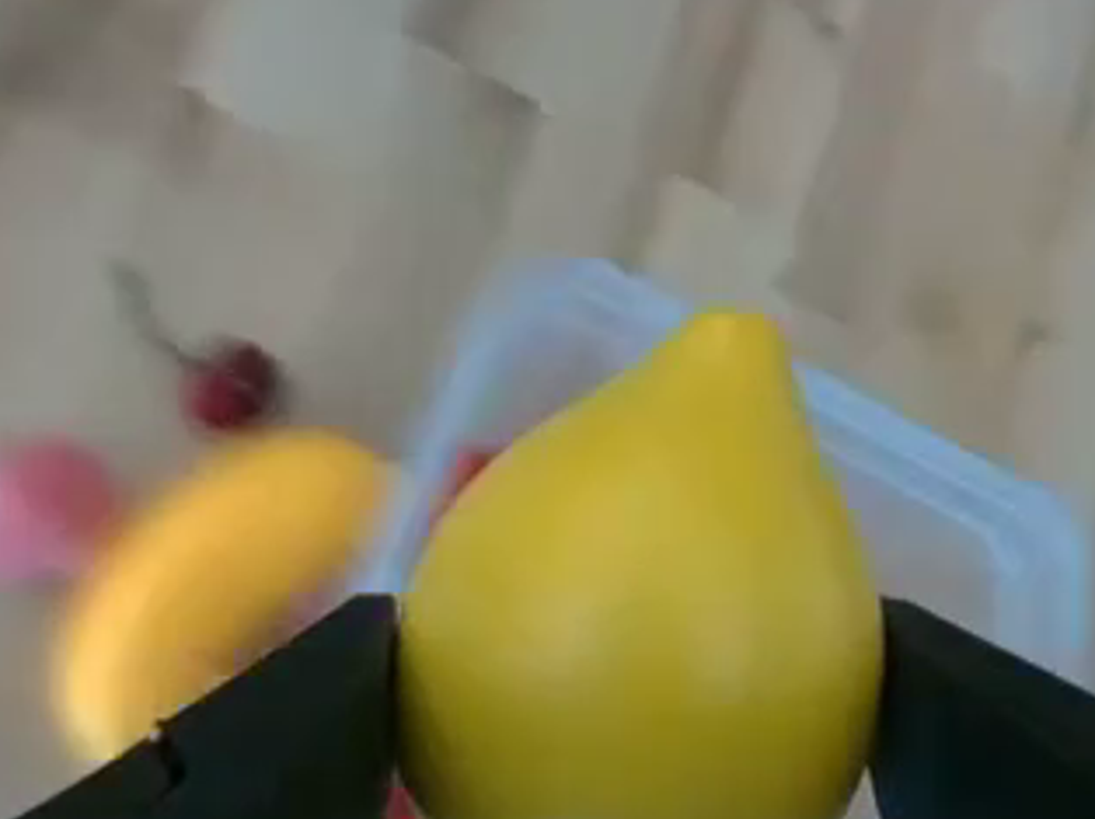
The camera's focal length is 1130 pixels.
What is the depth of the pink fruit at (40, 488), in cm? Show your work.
Real size ≈ 3.1 cm
Endpoints: (40, 437), (40, 580)
Apparent size = 580 - 437 = 143 px
Depth = focal length · real size / apparent size = 1130 · 3.1 / 143 = 24.5 cm
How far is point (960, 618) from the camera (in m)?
0.342
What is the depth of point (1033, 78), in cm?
38.9
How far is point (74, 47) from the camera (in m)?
0.280
